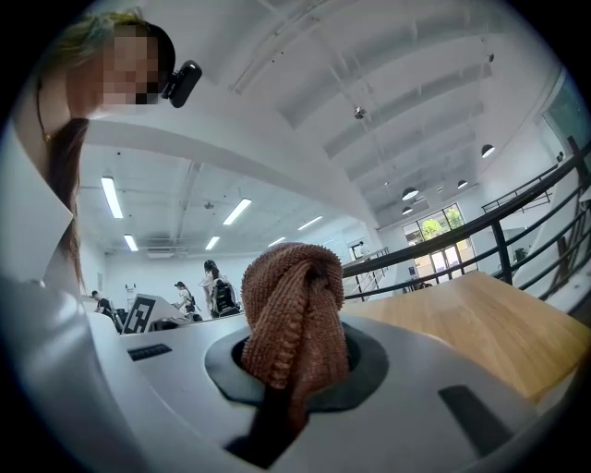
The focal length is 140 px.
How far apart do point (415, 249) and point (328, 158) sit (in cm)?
344.1

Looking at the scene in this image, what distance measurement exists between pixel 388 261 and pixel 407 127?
4.364 meters

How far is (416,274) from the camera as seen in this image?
642.5 centimetres

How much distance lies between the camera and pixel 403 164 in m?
4.088

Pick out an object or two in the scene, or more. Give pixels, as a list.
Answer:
- cloth [295,309]

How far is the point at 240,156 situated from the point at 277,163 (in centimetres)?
49.8

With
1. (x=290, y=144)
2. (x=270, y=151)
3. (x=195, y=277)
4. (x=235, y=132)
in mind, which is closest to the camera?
(x=235, y=132)

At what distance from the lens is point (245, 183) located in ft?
11.769

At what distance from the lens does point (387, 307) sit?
68.6 centimetres

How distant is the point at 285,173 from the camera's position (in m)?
1.578

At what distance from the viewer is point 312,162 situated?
7.895 feet

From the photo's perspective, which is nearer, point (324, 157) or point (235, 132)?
point (235, 132)

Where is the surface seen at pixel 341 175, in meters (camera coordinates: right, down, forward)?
(1.274, -1.886, 3.835)

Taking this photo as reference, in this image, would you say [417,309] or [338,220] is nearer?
[417,309]

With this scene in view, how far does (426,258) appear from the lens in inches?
246.35

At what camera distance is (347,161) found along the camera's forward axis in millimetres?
3856

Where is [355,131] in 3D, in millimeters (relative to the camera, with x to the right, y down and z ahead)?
(1415, -2691, 2829)

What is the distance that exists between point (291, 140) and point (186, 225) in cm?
482.3
